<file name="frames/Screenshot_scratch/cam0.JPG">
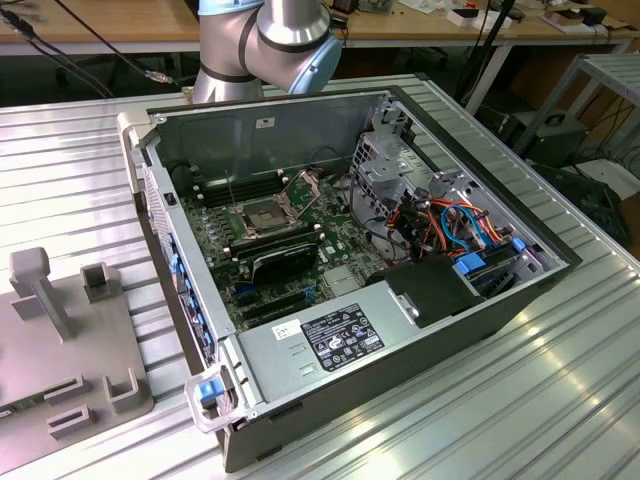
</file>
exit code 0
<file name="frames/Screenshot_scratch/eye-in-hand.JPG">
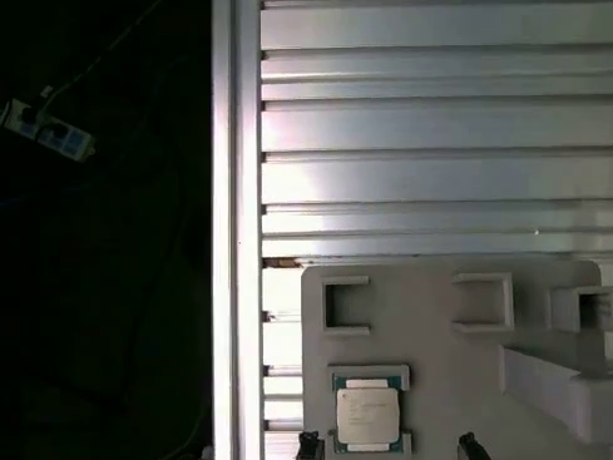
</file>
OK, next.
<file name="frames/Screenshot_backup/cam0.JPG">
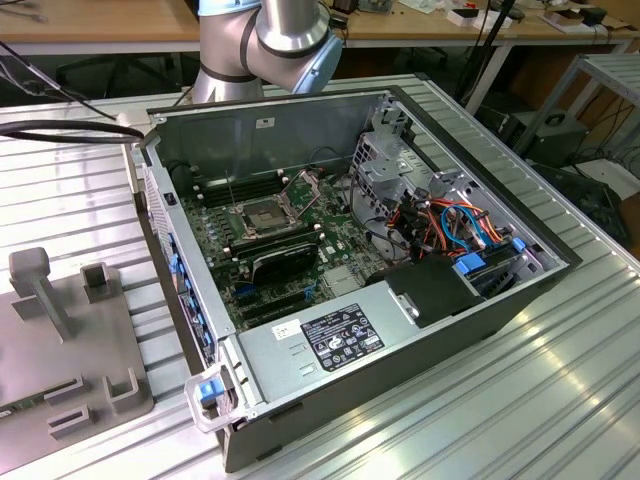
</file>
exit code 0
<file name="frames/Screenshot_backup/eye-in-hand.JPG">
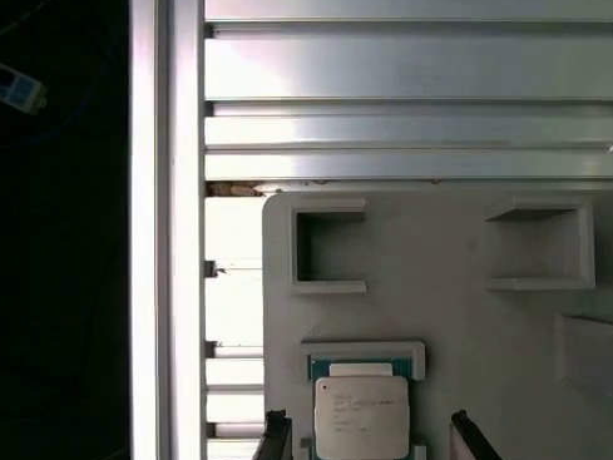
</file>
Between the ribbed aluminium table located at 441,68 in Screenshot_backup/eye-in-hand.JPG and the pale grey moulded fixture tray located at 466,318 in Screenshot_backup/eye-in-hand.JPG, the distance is 0.125 metres.
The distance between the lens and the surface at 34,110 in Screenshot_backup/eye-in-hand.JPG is 1.100 metres.
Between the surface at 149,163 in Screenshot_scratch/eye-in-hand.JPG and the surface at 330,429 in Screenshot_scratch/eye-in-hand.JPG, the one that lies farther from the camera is the surface at 149,163 in Screenshot_scratch/eye-in-hand.JPG.
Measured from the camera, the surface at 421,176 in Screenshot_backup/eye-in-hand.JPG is 0.247 metres away.
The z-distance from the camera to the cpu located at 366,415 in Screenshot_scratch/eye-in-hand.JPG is 0.331 metres.
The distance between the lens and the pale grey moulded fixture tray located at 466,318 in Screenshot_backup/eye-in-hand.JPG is 0.232 metres.
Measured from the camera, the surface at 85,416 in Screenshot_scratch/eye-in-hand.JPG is 1.184 metres away.
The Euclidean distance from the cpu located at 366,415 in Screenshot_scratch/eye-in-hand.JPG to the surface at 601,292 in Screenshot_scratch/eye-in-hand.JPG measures 0.175 metres.
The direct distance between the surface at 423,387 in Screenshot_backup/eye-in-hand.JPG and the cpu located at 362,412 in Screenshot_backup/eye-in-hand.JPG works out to 0.034 metres.
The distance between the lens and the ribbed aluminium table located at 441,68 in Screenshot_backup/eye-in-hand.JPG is 0.250 metres.
